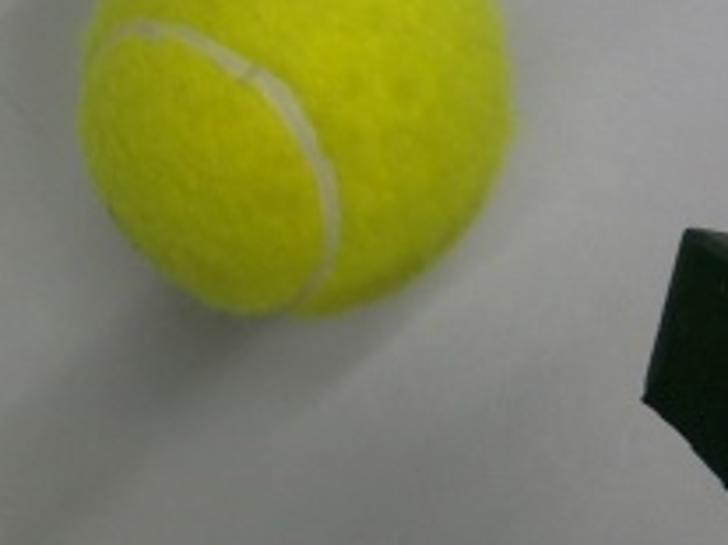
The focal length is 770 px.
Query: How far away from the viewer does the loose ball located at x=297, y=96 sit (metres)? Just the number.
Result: 0.090
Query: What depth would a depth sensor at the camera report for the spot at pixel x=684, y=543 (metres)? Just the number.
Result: 0.191
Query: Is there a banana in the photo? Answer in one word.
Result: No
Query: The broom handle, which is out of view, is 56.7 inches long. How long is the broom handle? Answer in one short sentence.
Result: The broom handle is 56.7 inches long.
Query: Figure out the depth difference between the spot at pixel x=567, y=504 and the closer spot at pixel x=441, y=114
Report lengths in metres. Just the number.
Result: 0.082
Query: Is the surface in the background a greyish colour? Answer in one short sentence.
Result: Yes, the background surface is greyish.
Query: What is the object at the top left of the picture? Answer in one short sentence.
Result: It is a tennis ball.
